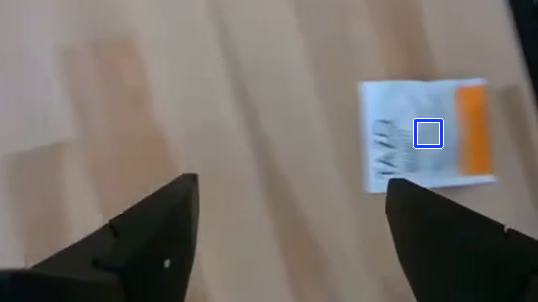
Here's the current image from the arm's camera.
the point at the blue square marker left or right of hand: right
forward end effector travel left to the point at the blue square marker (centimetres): 14.1
